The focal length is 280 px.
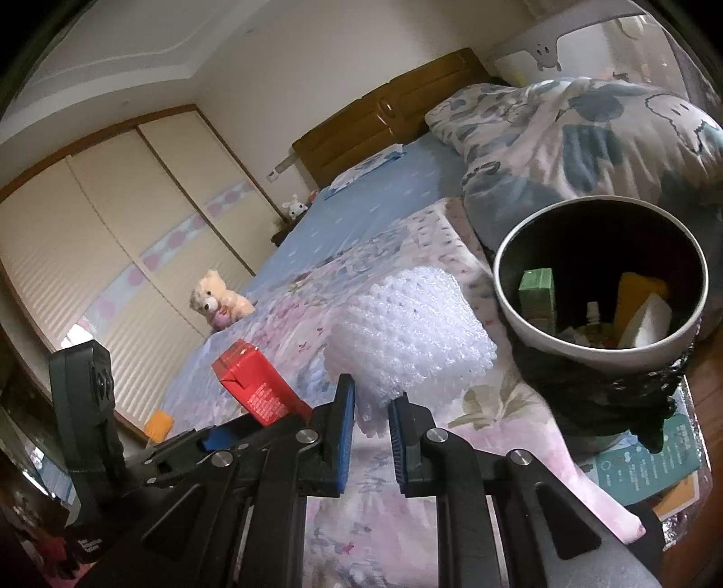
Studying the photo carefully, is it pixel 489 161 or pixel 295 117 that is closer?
pixel 489 161

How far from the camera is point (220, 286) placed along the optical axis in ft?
2.34

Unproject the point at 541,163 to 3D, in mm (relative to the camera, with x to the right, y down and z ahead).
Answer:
(241, -203, 293)

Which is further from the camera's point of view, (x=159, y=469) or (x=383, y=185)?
(x=383, y=185)

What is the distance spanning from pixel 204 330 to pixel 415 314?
184.0 cm

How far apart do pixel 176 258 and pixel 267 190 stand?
1.28 metres

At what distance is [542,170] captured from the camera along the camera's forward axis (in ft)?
0.94

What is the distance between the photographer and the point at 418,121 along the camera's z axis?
1778 mm

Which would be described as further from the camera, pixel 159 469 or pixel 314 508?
pixel 314 508

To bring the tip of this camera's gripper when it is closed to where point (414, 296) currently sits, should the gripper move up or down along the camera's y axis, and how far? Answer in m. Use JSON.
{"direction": "up", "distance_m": 0.042}

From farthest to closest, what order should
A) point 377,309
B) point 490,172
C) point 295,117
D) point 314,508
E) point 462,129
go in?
point 295,117 → point 462,129 → point 490,172 → point 314,508 → point 377,309

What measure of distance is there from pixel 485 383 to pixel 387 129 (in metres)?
2.25

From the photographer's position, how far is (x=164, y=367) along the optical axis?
4.157 ft

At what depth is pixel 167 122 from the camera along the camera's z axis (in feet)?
5.07

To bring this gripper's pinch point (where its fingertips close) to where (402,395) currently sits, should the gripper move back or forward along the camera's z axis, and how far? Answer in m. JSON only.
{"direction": "back", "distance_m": 0.029}

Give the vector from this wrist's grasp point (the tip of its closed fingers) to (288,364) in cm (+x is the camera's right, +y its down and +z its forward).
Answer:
(-10.5, 3.4, 21.9)

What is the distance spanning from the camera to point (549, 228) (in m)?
0.23

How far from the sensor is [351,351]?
11.8 cm

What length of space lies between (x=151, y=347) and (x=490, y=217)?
1700mm

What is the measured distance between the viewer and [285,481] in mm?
57

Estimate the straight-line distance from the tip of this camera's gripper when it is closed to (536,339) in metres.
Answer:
0.11

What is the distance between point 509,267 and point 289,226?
2.31 m

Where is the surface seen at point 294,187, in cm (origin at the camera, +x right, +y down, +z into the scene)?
(-69.5, -116.2, 239.9)

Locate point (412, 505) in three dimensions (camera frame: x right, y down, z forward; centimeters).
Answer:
(2.6, 11.4, 13.3)

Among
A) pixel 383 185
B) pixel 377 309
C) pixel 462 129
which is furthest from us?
pixel 383 185

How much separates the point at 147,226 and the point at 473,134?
75.92 inches

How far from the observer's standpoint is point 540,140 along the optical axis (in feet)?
1.07
